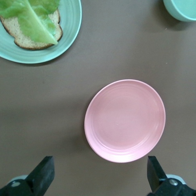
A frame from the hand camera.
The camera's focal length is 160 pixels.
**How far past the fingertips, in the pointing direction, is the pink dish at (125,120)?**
22.4 cm

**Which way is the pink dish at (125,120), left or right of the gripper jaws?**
right

